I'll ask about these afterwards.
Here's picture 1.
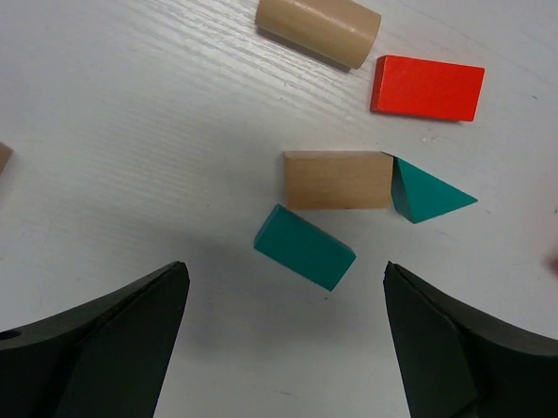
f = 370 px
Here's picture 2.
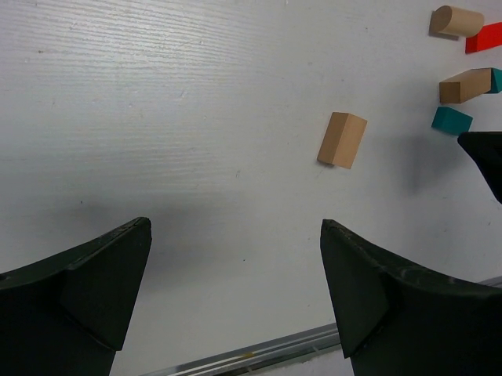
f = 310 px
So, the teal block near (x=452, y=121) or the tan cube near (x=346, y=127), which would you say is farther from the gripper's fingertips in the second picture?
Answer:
teal block
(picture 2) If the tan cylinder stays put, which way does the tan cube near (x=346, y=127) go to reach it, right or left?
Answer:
right
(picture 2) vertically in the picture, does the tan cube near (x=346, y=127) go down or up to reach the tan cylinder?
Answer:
up
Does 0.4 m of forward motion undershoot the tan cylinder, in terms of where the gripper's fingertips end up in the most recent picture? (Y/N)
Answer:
N
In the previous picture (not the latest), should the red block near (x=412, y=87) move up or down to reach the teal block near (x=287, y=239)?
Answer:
down
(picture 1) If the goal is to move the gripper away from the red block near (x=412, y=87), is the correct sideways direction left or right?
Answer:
left
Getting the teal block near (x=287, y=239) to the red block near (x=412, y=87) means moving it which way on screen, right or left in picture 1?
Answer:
right
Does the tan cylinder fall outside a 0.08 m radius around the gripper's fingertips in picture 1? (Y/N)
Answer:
Y
